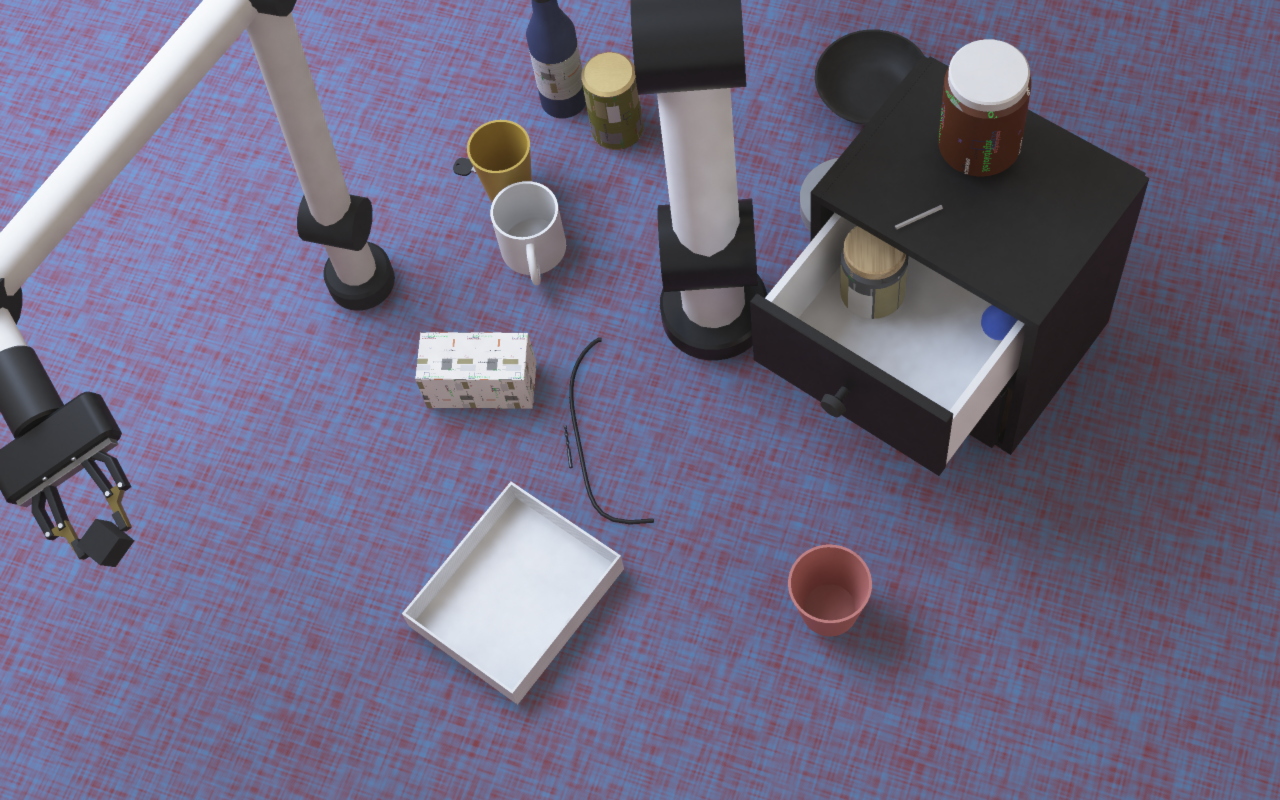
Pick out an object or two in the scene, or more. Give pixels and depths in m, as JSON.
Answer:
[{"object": "key", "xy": [463, 167], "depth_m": 2.398}, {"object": "mug", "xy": [528, 228], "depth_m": 2.349}]

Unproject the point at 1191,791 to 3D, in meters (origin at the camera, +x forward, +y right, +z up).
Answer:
(1.983, 0.572, -0.406)

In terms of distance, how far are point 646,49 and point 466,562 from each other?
656 mm

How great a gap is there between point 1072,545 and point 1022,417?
15.4cm

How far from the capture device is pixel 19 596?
7.189ft

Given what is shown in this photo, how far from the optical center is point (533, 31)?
2.29 metres

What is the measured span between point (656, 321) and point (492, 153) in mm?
295

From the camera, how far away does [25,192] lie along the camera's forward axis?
244.1 centimetres

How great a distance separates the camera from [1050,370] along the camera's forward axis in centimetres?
208.3

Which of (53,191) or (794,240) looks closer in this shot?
(53,191)

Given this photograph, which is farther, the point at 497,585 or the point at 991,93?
the point at 497,585

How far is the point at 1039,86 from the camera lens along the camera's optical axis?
2384mm

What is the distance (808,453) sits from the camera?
2.19m

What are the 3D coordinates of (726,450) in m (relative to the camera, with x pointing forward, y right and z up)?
(2.199, 0.100, -0.058)

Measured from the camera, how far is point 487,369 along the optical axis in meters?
2.19

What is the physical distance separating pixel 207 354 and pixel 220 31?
56.6 cm

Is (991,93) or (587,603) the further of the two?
(587,603)

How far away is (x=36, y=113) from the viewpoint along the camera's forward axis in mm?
2495
